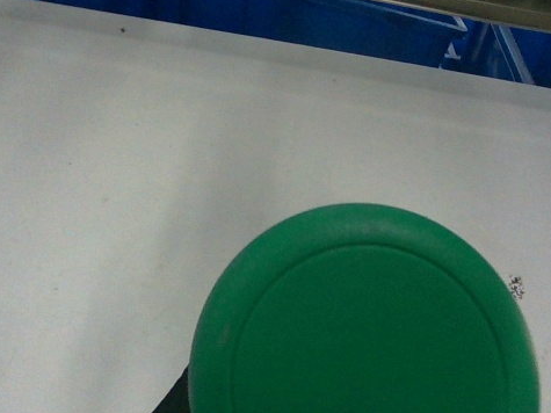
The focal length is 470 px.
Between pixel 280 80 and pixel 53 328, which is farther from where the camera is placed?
pixel 280 80

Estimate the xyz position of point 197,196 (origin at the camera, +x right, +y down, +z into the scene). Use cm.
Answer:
(-5.5, -0.7, 33.2)

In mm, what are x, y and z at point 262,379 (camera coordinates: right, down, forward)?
(-2, 25, 68)

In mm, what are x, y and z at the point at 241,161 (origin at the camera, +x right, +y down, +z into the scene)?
(-26, -34, 356)

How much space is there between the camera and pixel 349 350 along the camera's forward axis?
2.67 inches

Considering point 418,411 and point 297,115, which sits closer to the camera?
point 418,411

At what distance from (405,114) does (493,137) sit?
0.260 feet

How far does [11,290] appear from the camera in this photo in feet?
0.911

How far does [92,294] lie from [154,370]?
0.062 m

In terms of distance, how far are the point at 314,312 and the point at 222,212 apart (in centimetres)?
26.1

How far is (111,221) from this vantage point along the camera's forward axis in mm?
313

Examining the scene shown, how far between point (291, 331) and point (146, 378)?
0.707ft

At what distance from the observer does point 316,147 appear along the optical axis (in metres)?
0.373

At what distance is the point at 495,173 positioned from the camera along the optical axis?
1.241 ft

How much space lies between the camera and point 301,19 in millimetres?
692

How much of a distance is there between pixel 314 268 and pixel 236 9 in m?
0.696

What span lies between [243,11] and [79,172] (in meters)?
0.456

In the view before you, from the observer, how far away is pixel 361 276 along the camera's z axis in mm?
68

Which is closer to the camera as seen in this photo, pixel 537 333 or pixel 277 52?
pixel 537 333

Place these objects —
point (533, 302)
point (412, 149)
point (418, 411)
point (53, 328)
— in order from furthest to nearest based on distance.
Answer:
1. point (412, 149)
2. point (533, 302)
3. point (53, 328)
4. point (418, 411)

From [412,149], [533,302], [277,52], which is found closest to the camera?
[533,302]

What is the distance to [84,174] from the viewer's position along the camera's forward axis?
0.333 meters

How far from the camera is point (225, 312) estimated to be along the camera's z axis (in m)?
0.071
